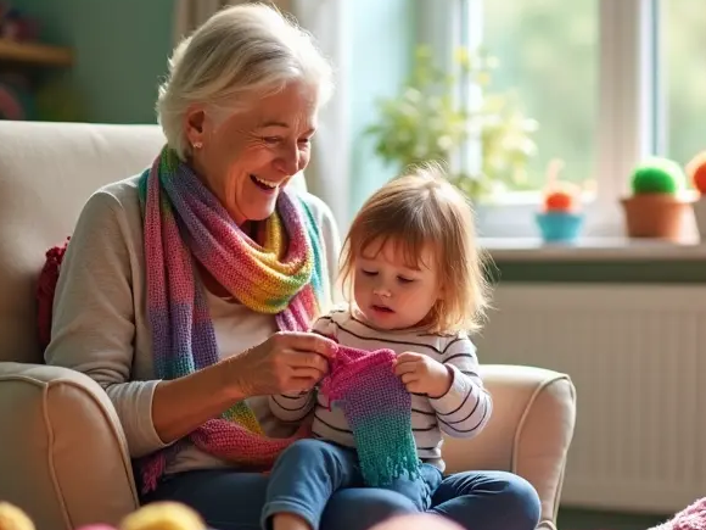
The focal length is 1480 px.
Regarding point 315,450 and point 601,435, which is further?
point 601,435

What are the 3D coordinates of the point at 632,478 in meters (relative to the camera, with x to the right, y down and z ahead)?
(0.63, 0.48, 3.27)

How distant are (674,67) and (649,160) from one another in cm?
33

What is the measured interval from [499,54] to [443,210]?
189 cm

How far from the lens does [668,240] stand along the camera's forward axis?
10.7 ft

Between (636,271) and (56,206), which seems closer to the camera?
(56,206)

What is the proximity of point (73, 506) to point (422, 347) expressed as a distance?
0.50 metres

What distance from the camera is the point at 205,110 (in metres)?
2.08

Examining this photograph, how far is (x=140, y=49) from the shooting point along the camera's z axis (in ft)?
12.9

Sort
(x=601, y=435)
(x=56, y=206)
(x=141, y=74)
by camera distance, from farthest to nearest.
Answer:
(x=141, y=74), (x=601, y=435), (x=56, y=206)

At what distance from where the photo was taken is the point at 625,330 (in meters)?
3.26

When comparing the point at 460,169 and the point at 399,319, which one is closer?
the point at 399,319

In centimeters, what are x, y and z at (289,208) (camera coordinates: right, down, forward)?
(-9, -8, 221)

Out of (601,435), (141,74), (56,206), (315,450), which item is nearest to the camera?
(315,450)

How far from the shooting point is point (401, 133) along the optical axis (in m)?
3.54

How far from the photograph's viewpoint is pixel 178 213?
207cm

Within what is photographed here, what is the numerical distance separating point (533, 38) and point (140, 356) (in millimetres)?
1947

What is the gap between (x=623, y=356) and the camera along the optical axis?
327 cm

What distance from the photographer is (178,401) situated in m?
1.89

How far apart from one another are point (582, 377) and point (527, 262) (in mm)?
322

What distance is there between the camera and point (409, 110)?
3570 mm

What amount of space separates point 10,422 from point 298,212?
1.95 feet

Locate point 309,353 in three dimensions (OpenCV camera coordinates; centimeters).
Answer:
(-5, 11, 183)
